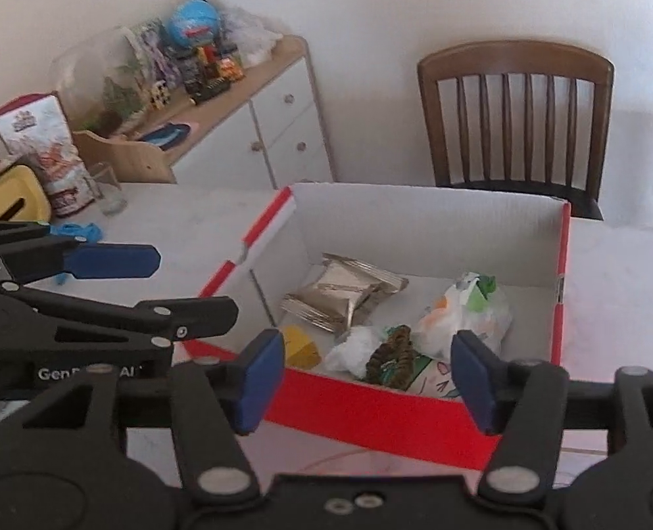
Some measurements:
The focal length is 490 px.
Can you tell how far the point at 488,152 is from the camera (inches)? 45.6 inches.
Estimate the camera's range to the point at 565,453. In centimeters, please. 32.8 centimeters.
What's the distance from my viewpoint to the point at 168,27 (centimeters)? 115.6 centimeters.
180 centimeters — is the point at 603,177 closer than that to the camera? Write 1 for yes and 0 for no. 1
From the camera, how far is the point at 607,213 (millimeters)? 1201 millimeters.
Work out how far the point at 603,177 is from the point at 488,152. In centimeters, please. 33.5 centimeters.
